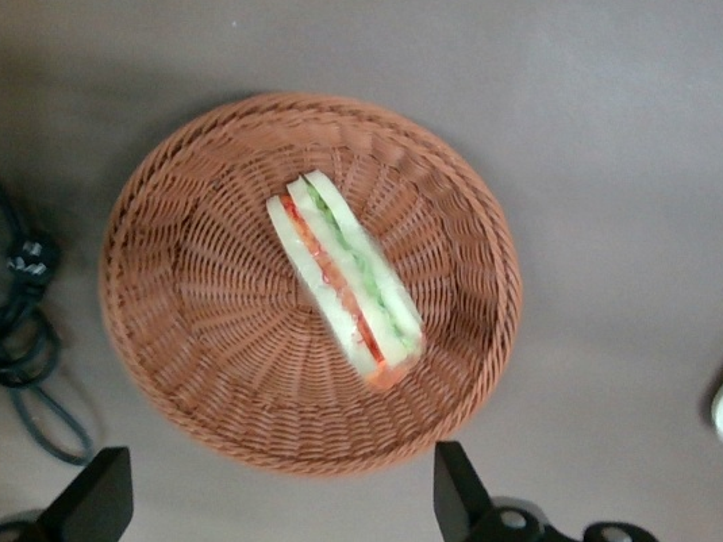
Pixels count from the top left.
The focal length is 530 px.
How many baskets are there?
There is one basket.
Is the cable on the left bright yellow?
No, the cable on the left is black.
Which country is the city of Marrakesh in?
Morocco
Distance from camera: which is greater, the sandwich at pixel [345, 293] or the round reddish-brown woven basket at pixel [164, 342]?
round reddish-brown woven basket
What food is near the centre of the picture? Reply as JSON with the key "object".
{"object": "sandwich"}
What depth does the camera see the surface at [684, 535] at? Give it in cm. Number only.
51.3
